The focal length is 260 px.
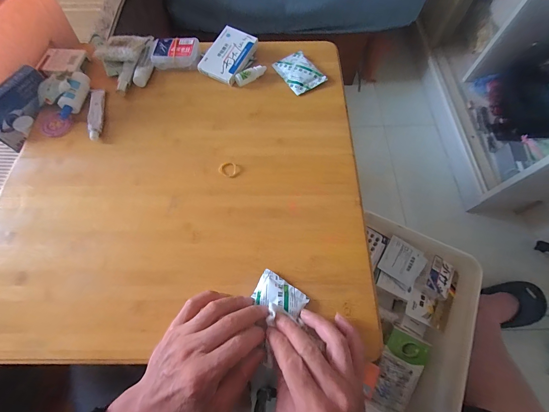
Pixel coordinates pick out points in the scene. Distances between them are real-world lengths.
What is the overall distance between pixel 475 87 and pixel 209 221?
1287 mm

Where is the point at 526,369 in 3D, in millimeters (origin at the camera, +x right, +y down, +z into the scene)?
(788, 510, 804)

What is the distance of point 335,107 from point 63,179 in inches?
18.77

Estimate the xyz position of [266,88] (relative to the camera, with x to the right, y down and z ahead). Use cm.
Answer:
(-1.6, -22.5, 49.3)

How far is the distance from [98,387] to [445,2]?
5.435 ft

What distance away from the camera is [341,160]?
417mm

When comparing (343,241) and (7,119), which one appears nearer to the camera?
(343,241)

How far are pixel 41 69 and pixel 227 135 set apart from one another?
0.38 meters

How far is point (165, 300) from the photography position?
0.34m

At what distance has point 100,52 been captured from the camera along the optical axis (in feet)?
1.61

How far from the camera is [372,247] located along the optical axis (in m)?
0.56

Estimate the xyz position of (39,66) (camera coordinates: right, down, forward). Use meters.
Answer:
(-0.445, -0.264, 0.486)

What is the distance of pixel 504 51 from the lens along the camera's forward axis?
989mm

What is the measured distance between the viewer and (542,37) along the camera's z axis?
0.90m

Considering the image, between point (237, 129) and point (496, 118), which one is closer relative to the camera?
point (237, 129)

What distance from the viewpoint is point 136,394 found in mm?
273

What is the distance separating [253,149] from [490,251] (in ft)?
3.50

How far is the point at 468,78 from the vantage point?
1.10 meters

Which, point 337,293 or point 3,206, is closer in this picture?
point 337,293

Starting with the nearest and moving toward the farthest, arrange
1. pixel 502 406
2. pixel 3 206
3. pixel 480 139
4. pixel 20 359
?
1. pixel 20 359
2. pixel 3 206
3. pixel 502 406
4. pixel 480 139

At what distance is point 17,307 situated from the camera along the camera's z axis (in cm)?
34.0

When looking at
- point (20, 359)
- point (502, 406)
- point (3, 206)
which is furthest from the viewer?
point (502, 406)

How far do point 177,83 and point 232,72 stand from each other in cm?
11.0
